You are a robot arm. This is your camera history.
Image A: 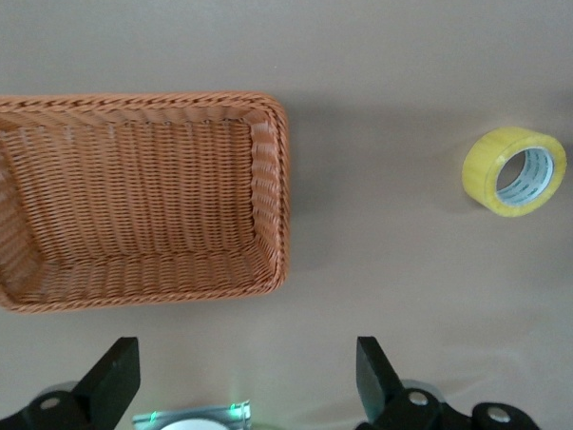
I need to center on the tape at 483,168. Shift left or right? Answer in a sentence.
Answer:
That's right.
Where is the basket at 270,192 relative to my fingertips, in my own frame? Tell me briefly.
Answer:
0.4 in right, 2.1 in up and 10.4 in forward, gripper frame.
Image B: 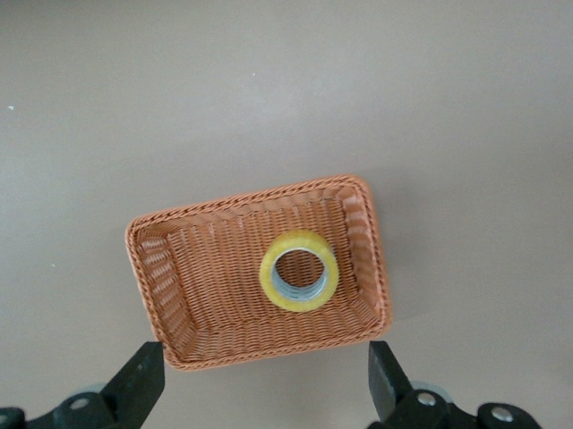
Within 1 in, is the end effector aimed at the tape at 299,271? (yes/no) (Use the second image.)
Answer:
No
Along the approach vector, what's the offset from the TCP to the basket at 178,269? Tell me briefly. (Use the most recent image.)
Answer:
About 14.6 in along the axis.
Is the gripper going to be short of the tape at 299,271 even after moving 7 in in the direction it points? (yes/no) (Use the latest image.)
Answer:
Yes
